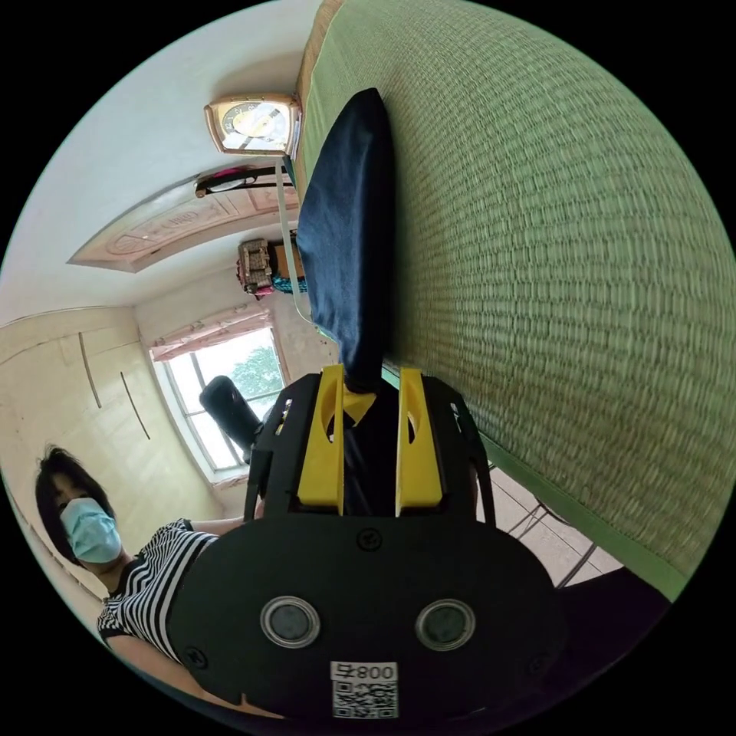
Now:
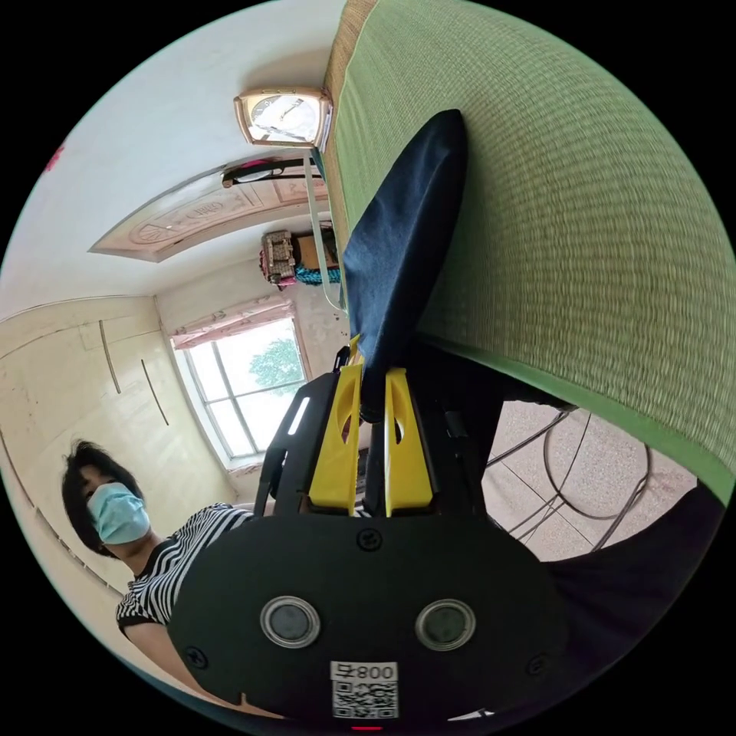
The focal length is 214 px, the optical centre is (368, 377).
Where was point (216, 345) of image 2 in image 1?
[195, 356]
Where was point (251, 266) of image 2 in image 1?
[228, 275]
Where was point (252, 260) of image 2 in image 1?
[229, 269]
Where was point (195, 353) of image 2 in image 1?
[174, 364]
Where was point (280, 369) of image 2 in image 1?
[263, 378]
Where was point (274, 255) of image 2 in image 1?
[251, 265]
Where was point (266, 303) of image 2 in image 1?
[244, 313]
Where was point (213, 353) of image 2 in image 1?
[192, 364]
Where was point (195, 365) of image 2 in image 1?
[175, 376]
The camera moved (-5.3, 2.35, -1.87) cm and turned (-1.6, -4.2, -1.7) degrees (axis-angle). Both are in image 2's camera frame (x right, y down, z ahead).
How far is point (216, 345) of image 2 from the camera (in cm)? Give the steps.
In image 1: (195, 356)
Lens distortion: too large to triangulate
Estimated depth ≈ 258.9 cm
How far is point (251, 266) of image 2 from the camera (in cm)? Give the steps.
In image 1: (228, 275)
Lens distortion: too large to triangulate
Estimated depth ≈ 222.1 cm
